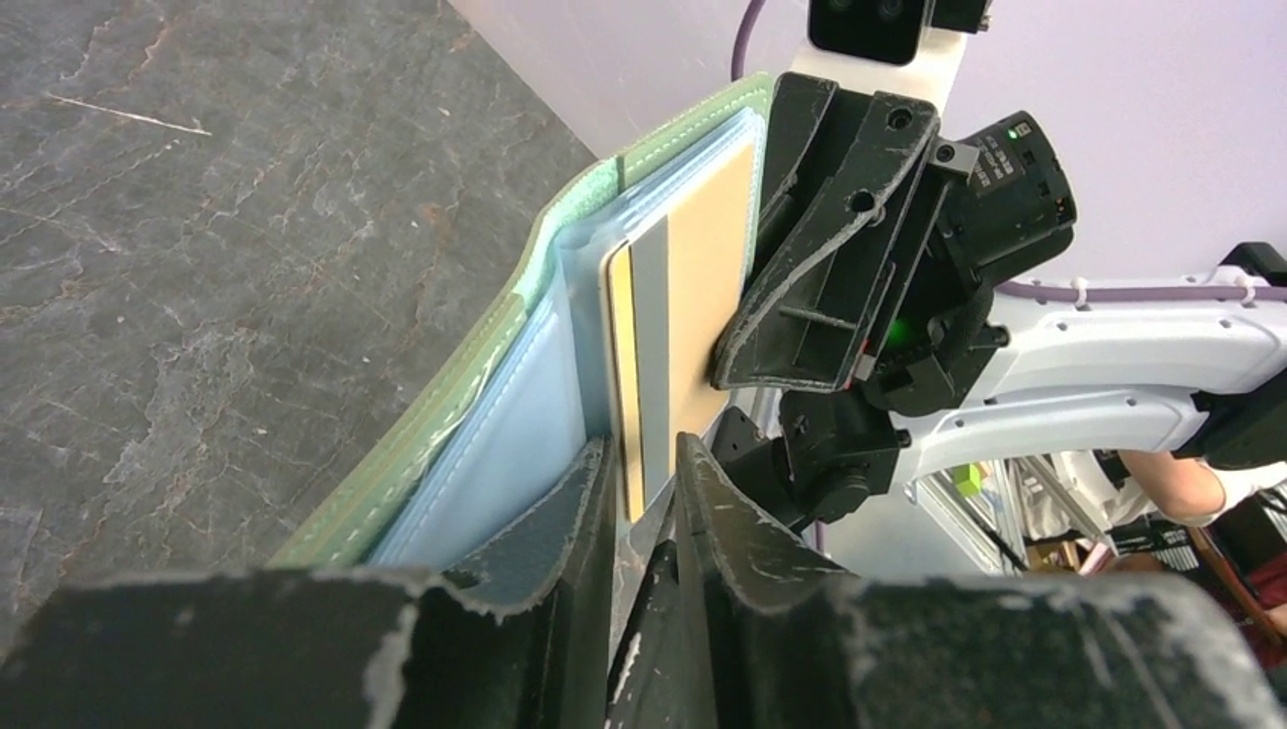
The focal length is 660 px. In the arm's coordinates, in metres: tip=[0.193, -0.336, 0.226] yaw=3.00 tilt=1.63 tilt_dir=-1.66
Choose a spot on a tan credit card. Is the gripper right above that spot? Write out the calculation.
Tan credit card: at (706, 289)
Where the gripper would land: (645, 448)
Error right in the image ~ -0.003 m
Error up in the image ~ 0.029 m
Image right, in the arm's axes = (cos(yaw), sin(yaw)) = (cos(3.00), sin(3.00)) = (-0.990, 0.141)
Image up, in the arm's axes = (-sin(yaw), cos(yaw)) = (-0.141, -0.990)
Move = error right * image right + error up * image up = -0.003 * (-0.990, 0.141) + 0.029 * (-0.141, -0.990) = (-0.001, -0.029) m
Target = tip + move = (0.193, -0.336) + (-0.001, -0.029) = (0.192, -0.365) m
Distance to move = sqrt((-0.001)**2 + (-0.029)**2) = 0.029 m
Lined up (within 0.02 m)? 0.029 >= 0.02, so no
